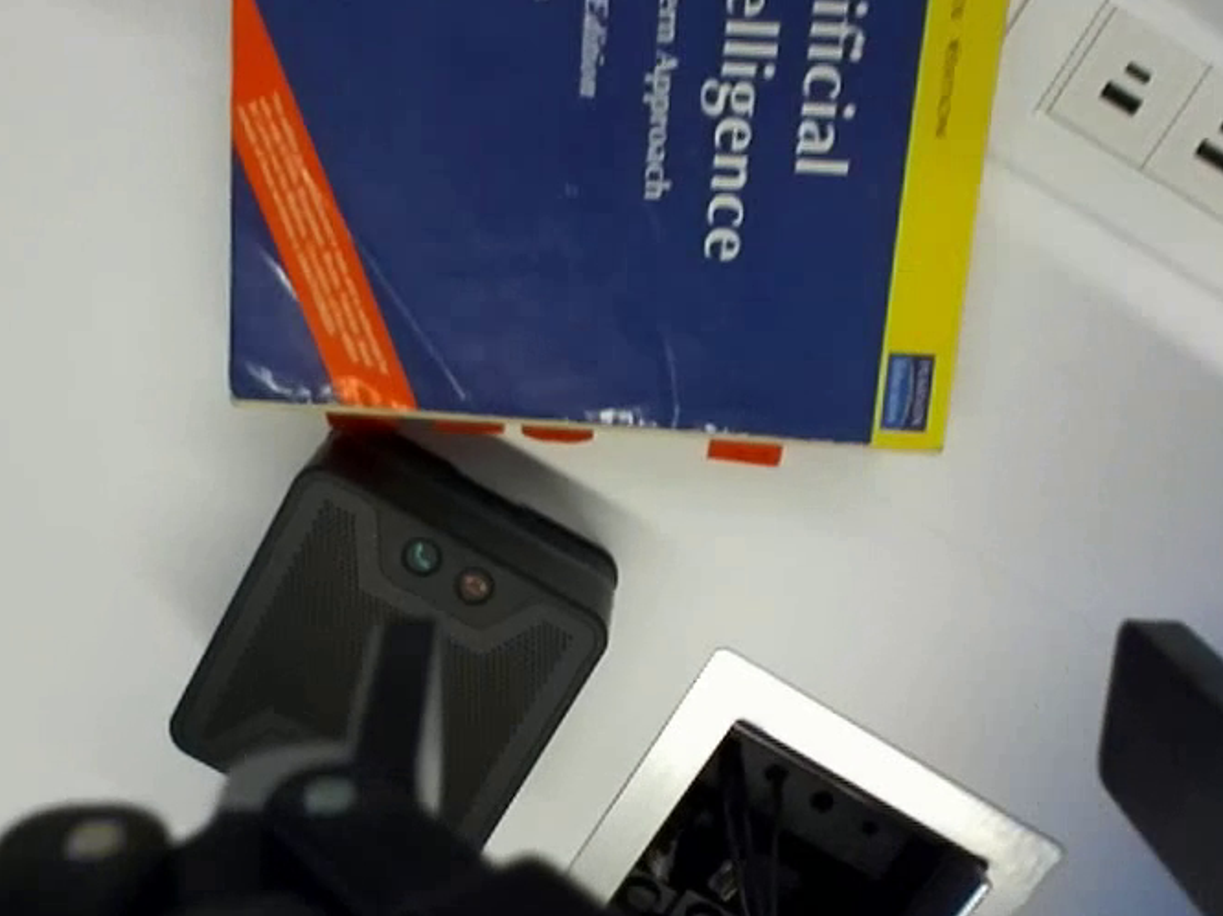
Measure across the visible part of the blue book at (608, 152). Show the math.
Real span ≈ 24.5 cm
Edges: (235, 151), (983, 154)
Span in pixels = √((983 - 235)² + (154 - 151)²) = 748 px
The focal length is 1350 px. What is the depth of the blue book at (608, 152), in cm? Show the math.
Depth = focal length · real span / span in pixels = 1350 · 24.5 / 748 = 44.2 cm
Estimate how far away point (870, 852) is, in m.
0.56
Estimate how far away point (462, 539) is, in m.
0.46
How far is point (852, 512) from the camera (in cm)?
51.9
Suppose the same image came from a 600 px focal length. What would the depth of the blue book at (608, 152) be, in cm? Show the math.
Depth = focal length · real span / span in pixels = 600 · 24.5 / 748 = 19.7 cm
